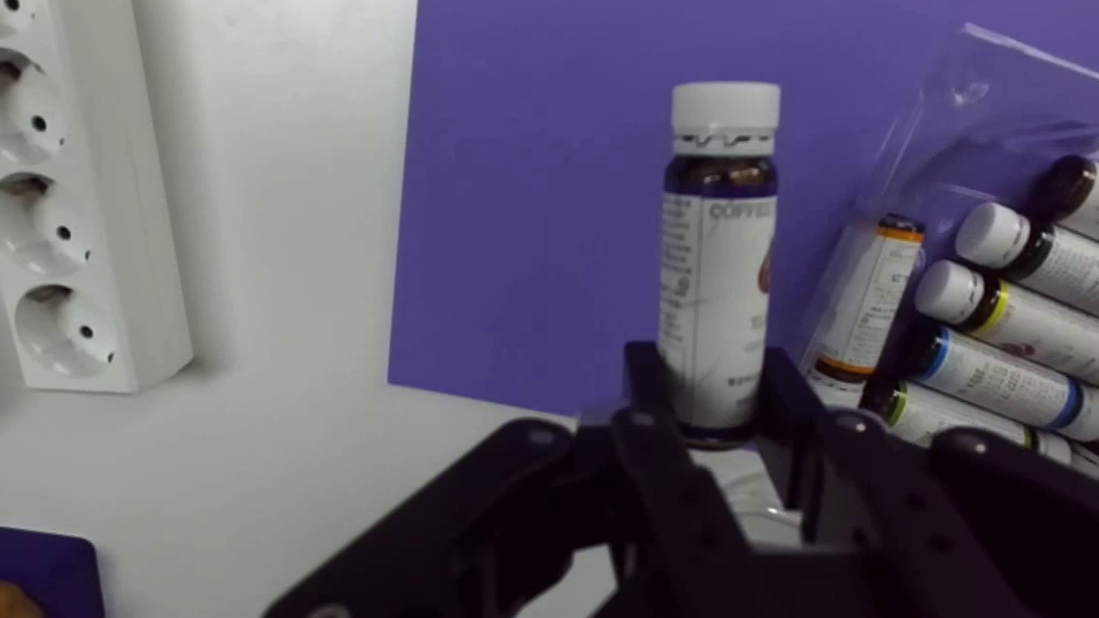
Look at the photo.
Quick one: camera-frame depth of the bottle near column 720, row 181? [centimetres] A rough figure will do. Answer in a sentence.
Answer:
The depth of the bottle near column 720, row 181 is 14 centimetres.
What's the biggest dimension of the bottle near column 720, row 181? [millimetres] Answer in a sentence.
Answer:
Physically, the bottle near column 720, row 181 is about 76 millimetres in length.
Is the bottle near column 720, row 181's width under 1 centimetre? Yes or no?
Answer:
No.
